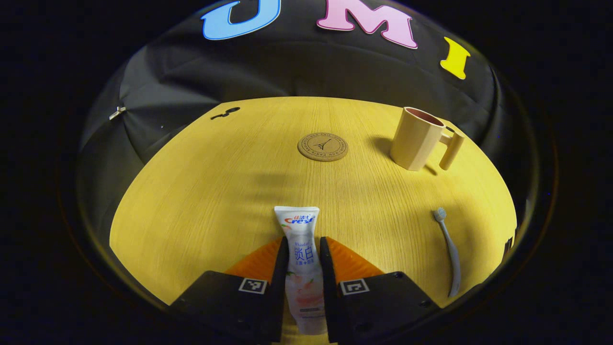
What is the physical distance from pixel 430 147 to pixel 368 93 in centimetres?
40.8

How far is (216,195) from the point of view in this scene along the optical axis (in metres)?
0.206

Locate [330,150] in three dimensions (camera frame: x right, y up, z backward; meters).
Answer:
(0.047, 0.055, -0.282)

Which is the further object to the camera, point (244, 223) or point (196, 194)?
point (196, 194)

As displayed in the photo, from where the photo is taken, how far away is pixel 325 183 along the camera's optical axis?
22.8cm

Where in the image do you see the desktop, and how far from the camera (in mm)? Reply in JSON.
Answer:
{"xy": [206, 192], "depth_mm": 210}

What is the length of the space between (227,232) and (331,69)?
580mm

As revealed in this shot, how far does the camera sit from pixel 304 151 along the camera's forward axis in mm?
280

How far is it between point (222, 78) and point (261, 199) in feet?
1.875

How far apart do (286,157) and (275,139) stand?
76 mm

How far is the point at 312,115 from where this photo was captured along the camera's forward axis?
1.348 feet

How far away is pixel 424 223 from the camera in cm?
16.4

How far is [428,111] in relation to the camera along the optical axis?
46.1cm

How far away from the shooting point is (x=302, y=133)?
335 mm

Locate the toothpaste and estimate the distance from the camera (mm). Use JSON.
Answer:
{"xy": [302, 269], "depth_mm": 107}

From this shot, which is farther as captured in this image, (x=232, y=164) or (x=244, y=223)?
(x=232, y=164)

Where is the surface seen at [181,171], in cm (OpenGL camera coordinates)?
(-26.1, 1.1, -24.4)

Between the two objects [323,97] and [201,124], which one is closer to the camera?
[201,124]

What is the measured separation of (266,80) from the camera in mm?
454
